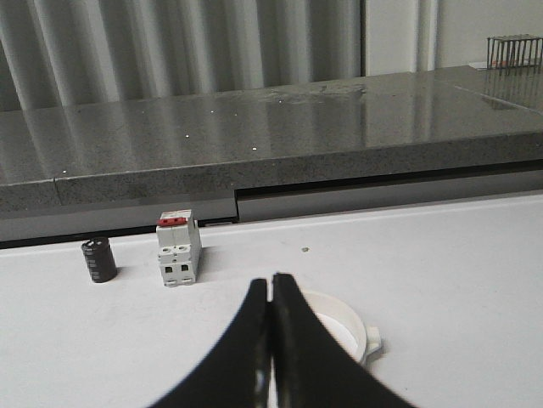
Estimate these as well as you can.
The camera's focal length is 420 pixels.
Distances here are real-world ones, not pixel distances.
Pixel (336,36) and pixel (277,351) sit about 111 centimetres from each other.
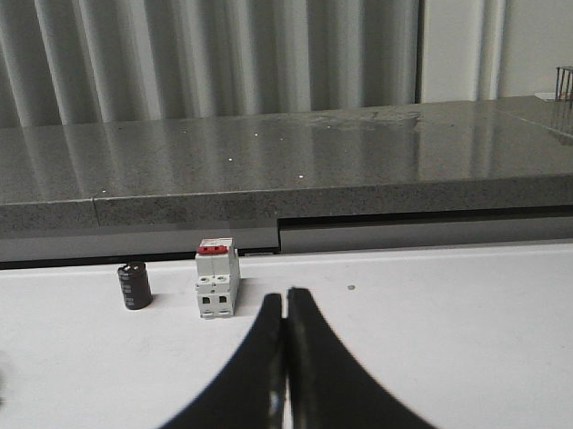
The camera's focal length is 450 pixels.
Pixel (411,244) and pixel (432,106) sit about 58 centimetres from each other.
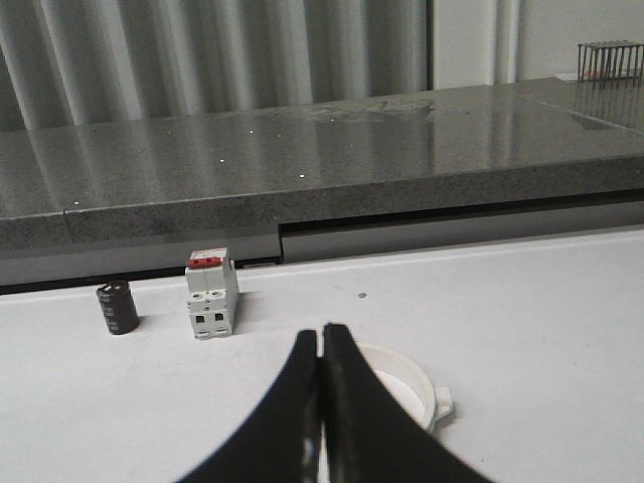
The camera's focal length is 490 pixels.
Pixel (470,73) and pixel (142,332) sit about 94 centimetres from each other.
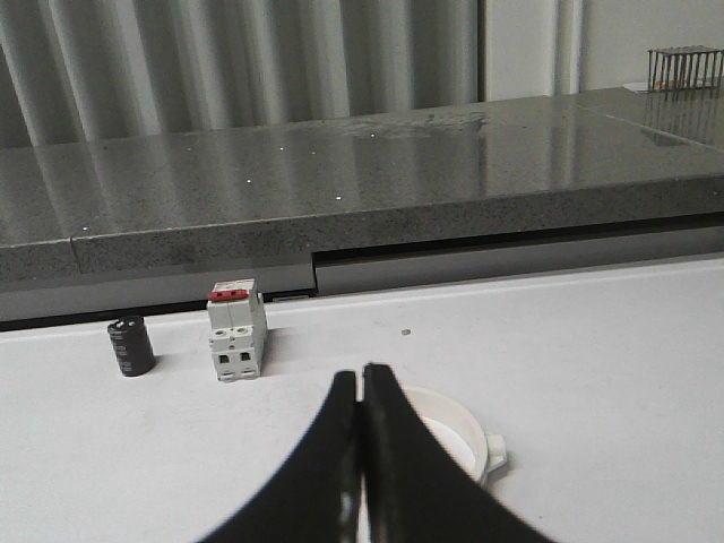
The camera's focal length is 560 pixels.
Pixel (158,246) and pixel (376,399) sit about 51 centimetres from each other.
